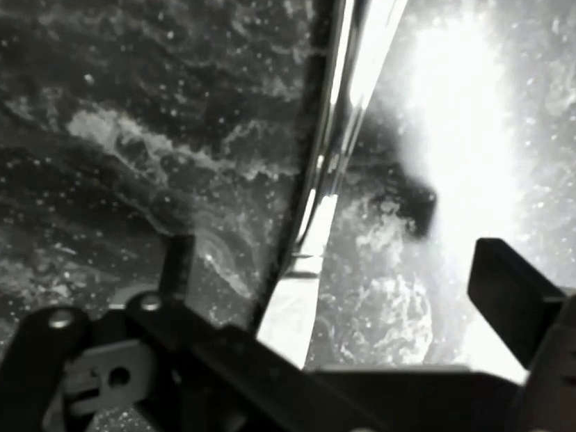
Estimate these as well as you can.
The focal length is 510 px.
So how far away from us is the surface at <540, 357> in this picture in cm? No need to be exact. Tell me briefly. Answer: Measured from the camera, the surface at <540, 357> is 10 centimeters away.
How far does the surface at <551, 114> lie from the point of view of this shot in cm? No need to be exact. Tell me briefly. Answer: Seen from the camera, the surface at <551, 114> lies at a depth of 17 centimeters.
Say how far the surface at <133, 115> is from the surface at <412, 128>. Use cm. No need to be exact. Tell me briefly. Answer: The 3D distance between the surface at <133, 115> and the surface at <412, 128> comes to 8 centimeters.
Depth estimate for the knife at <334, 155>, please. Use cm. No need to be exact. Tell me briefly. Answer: From the viewpoint of this photo, the knife at <334, 155> is 16 centimeters away.
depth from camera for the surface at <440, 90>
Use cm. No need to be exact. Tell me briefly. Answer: The distance between the lens and the surface at <440, 90> is 16 centimeters.
